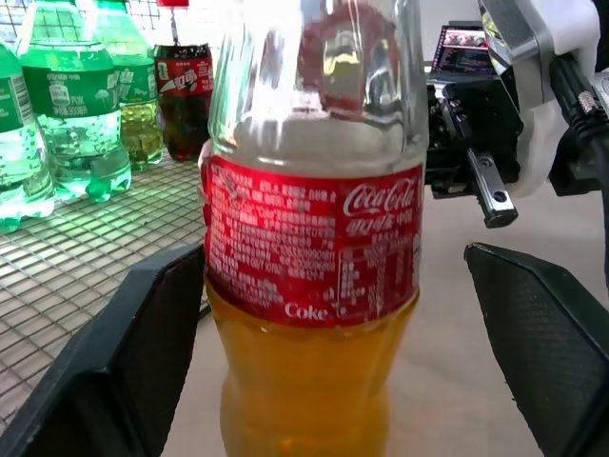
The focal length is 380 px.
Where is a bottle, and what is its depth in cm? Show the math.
Pixel: (301, 288)
Edges: (207, 228), (420, 228)
Size in pixels = 420 - 207 = 213 px
True size ≈ 4.9 cm
Depth = focal length * true size / size in pixels = 380 * 4.9 / 213 = 8.7 cm
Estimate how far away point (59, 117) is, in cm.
25.9
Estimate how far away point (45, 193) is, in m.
0.267
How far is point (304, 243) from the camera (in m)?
0.077
